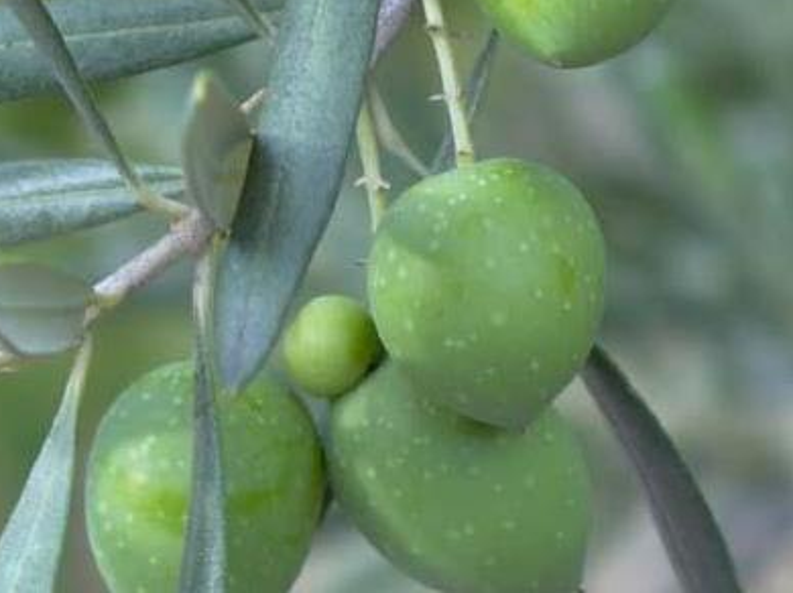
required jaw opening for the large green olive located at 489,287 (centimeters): 2.1
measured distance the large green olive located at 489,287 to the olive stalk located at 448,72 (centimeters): 2.9
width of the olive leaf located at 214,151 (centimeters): 0.6
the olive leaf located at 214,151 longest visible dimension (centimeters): 1.4
